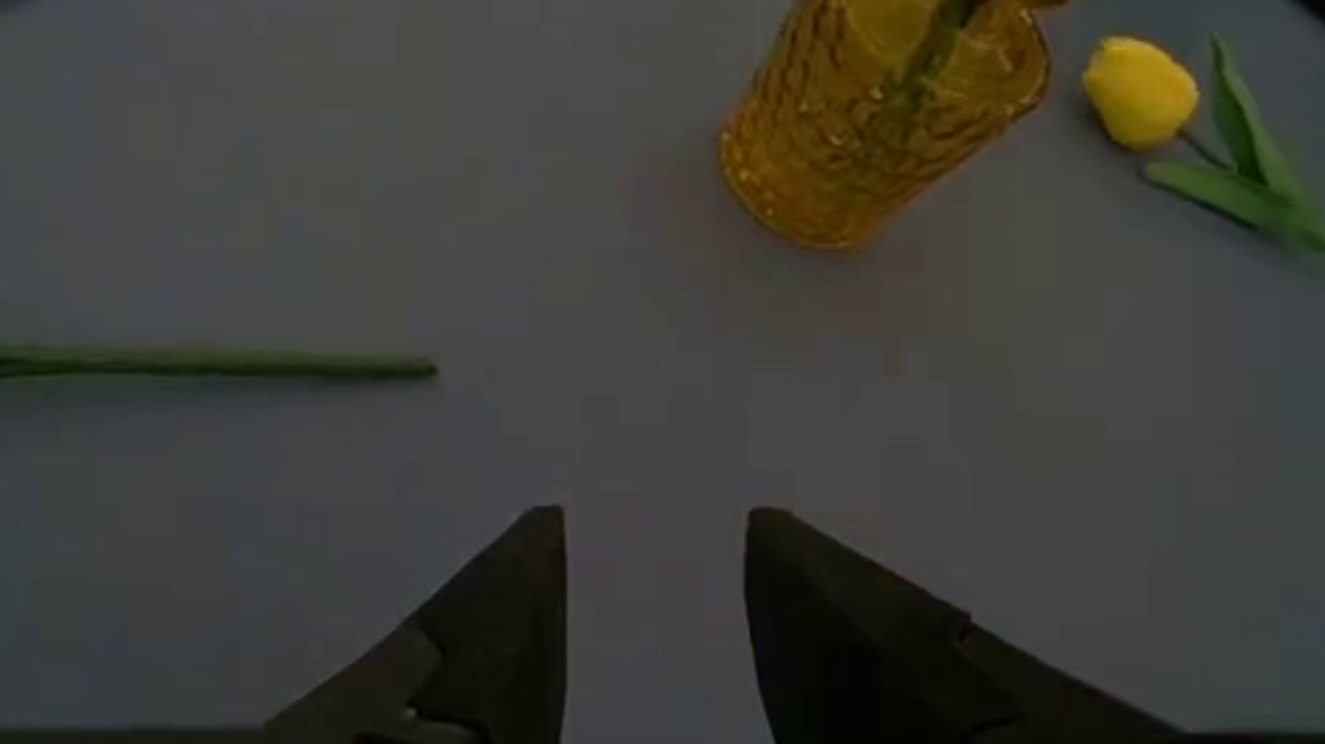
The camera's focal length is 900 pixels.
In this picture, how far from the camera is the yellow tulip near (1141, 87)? Somewhere near 37.7 cm.
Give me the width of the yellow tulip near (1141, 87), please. My estimate is 4.9 cm.
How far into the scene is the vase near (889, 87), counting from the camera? The depth is 23.8 cm.
